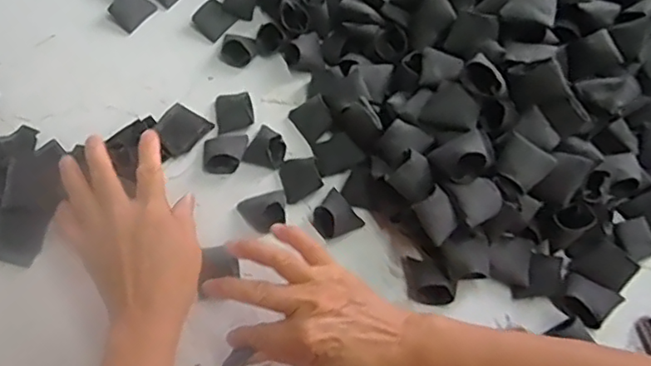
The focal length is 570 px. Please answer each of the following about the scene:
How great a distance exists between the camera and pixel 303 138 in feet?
1.881

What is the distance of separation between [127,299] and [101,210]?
0.070 metres

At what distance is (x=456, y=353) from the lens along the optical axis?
38.1 cm

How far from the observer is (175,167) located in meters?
0.536

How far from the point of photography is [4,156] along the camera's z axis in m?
0.507

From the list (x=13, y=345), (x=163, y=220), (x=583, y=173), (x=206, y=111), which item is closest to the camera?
(x=163, y=220)

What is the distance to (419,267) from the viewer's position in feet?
1.679

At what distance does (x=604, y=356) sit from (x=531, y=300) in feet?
0.461

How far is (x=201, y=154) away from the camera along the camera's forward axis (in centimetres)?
54.9

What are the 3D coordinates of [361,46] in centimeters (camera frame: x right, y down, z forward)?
(3.3, -14.1, 61.8)

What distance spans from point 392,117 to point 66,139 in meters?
0.312

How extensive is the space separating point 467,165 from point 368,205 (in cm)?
9.5

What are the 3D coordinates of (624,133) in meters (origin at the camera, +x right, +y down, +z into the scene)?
(0.266, -0.043, 0.578)

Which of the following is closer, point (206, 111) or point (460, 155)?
point (460, 155)

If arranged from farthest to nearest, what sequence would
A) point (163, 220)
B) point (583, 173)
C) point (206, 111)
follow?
point (206, 111) → point (583, 173) → point (163, 220)

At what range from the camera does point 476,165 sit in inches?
19.13

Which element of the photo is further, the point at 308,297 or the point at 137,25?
the point at 137,25

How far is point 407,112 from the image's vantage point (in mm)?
531

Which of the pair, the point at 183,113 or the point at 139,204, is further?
the point at 183,113

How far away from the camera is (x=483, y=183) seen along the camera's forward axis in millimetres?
498

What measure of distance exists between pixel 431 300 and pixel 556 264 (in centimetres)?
10.6

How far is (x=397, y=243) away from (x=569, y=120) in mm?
174

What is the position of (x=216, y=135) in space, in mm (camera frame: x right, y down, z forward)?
(-109, -47, 560)
